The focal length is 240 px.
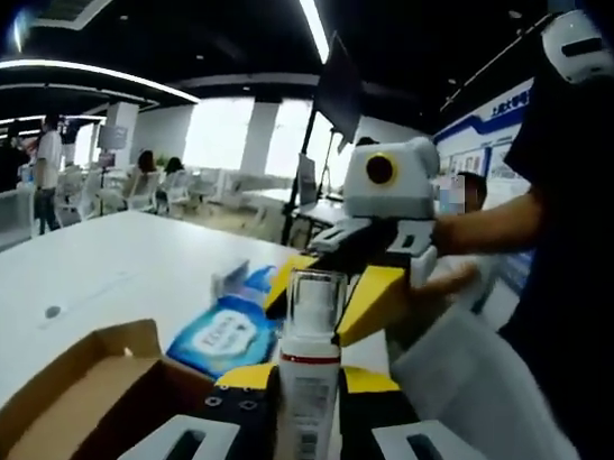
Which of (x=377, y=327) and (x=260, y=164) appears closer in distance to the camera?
(x=377, y=327)

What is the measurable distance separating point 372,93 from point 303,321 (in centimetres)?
420.5

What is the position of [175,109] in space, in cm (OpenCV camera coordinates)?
(-306.7, -295.1, 447.7)

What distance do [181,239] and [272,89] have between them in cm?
431.8

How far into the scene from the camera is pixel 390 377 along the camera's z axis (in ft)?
1.032

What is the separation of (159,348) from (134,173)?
2.824m

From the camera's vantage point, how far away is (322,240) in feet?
0.566

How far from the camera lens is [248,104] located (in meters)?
4.405

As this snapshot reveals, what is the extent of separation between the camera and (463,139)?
93.32 inches

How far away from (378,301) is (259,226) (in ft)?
8.211

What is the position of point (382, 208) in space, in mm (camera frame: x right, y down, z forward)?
(61, -19, 187)

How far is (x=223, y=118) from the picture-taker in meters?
4.501

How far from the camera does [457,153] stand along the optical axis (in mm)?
2522

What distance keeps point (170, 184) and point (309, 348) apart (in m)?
3.556

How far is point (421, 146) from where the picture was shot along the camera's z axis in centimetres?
17.7

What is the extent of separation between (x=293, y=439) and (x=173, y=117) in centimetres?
612.2

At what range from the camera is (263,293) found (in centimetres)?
41.6

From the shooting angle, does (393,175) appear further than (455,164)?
No

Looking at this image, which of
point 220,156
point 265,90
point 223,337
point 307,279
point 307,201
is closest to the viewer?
point 307,279

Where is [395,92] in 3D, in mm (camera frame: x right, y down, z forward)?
(1394, -2253, 3172)

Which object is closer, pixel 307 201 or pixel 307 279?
pixel 307 279

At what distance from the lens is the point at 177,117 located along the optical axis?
451.8 cm

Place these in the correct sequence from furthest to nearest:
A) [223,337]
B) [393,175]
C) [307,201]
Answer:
[307,201]
[223,337]
[393,175]
